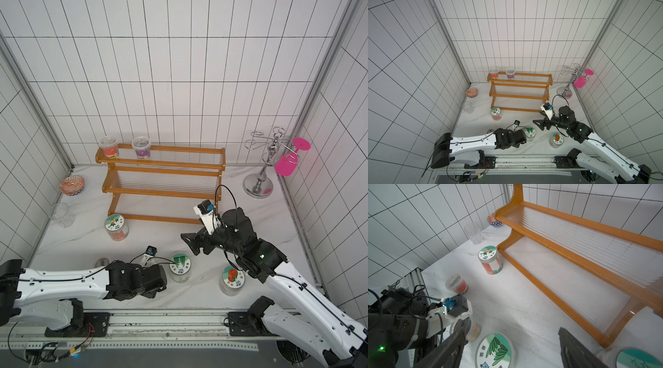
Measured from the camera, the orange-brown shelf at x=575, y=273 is 384 millimetres away.
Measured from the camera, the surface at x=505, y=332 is 320 millimetres away.
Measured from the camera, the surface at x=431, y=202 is 516 millimetres away.
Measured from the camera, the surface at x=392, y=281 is 556 millimetres away.
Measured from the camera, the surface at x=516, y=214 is 407 millimetres away.
